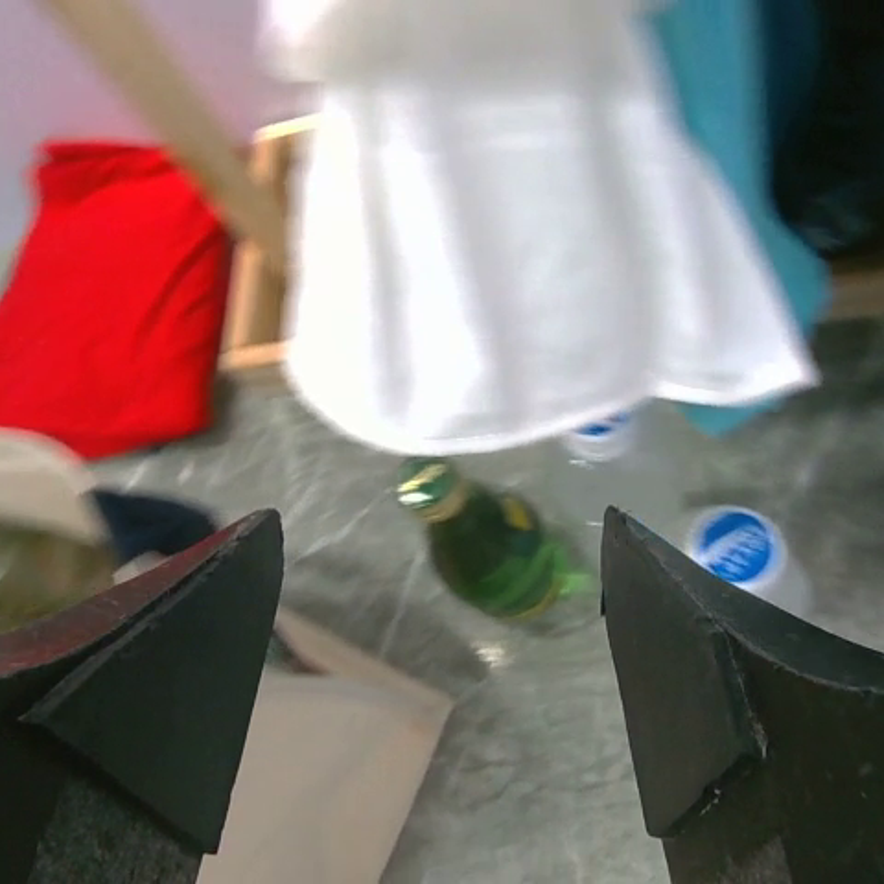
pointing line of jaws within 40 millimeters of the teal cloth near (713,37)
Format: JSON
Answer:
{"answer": false}
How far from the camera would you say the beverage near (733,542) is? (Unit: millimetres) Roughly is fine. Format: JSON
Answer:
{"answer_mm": 240}
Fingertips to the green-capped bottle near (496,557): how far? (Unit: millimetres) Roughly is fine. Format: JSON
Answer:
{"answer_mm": 213}
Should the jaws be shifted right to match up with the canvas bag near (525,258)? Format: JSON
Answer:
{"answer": true}
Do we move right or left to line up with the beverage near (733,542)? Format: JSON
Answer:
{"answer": "right"}
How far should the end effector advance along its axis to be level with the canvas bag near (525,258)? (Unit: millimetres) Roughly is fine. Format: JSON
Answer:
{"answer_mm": 44}
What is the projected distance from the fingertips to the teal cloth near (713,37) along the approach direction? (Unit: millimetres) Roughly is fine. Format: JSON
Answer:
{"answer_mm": 64}
